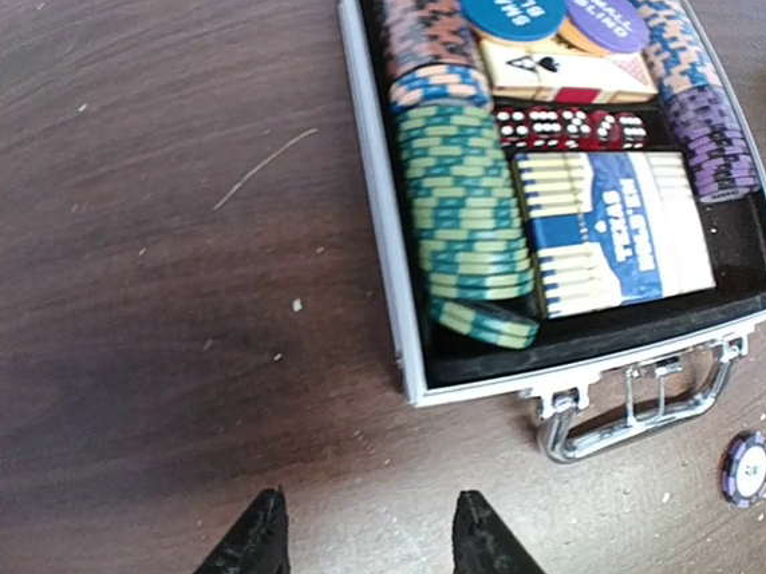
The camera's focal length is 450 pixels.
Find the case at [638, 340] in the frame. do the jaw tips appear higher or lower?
Lower.

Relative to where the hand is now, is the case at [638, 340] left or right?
Right.

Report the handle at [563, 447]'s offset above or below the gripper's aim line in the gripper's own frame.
37 mm down.

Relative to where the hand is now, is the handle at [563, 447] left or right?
Right.

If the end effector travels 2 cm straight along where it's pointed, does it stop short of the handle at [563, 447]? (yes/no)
Yes.

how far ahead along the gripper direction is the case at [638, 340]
59 mm.

